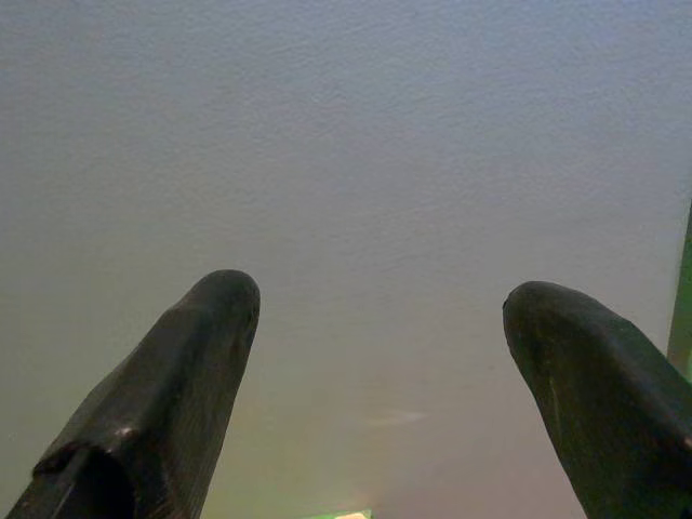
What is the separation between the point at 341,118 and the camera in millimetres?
249

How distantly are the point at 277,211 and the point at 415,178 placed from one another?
0.285ft

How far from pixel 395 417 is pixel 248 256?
6.88 inches

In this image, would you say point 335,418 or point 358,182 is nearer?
point 358,182

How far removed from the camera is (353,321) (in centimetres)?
30.9

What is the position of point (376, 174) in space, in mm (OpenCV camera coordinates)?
(16, -50, 263)

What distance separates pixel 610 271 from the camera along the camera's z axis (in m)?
0.289

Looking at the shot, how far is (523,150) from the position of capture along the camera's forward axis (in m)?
0.255

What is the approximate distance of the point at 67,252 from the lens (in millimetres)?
286

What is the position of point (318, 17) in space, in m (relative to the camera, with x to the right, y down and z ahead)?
(-0.016, -0.124, 0.226)

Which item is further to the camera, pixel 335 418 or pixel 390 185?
pixel 335 418

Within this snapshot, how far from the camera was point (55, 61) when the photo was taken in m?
0.235

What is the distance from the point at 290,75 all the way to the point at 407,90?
0.210ft

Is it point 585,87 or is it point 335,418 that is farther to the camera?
point 335,418

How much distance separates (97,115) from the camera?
0.248 m

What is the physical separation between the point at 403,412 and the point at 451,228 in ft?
0.515

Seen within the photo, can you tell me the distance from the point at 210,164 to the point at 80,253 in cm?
11.0

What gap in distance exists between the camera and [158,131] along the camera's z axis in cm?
25.2

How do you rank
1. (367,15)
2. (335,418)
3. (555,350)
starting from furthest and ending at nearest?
(335,418), (367,15), (555,350)

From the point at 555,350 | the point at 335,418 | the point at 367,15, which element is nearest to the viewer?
the point at 555,350

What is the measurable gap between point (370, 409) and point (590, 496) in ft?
0.936

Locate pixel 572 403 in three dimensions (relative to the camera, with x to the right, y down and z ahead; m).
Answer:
(0.038, 0.025, 0.075)

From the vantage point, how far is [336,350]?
12.58 inches
